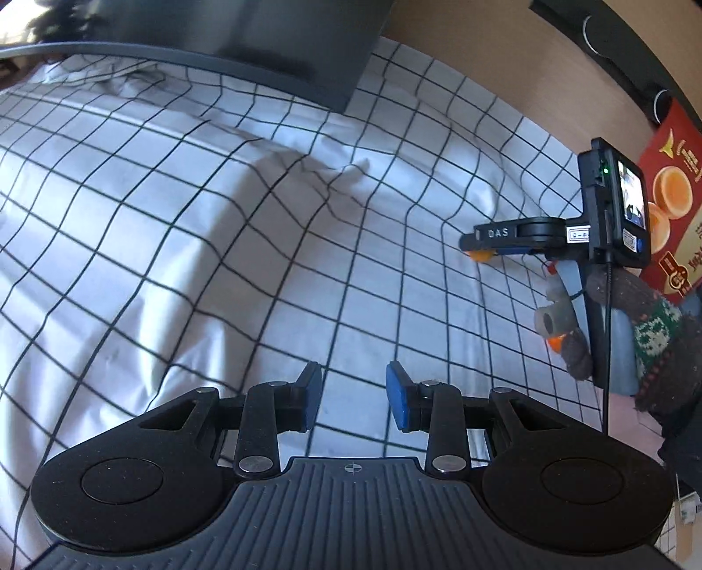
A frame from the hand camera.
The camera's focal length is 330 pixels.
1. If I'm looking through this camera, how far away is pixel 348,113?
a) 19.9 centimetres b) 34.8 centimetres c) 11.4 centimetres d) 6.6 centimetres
b)
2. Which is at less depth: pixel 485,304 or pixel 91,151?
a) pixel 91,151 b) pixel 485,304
a)
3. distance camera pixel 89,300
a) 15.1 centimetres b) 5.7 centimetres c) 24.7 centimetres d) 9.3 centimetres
a)
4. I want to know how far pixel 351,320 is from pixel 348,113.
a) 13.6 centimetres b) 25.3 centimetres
b)
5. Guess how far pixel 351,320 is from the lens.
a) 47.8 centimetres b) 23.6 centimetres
b)
